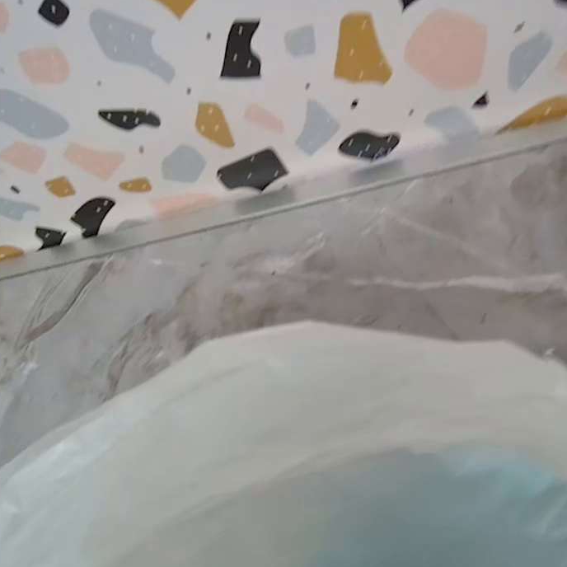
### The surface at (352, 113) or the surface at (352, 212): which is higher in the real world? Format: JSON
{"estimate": "surface at (352, 113)"}

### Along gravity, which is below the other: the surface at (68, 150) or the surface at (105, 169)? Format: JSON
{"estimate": "surface at (105, 169)"}

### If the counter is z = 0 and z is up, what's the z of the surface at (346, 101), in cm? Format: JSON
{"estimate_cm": 4}

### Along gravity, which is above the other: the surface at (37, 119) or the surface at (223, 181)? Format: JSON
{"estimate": "surface at (37, 119)"}

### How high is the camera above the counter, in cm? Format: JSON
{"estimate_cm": 32}

